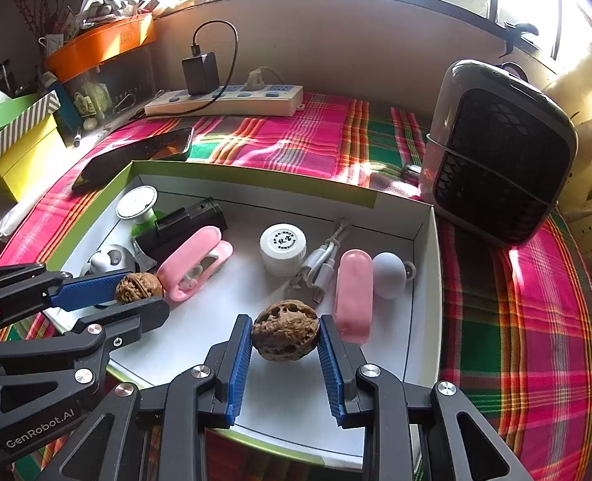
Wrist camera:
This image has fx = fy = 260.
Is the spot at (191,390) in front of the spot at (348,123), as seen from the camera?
yes

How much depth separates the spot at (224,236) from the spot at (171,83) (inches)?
~12 inches

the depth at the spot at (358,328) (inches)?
~4 inches

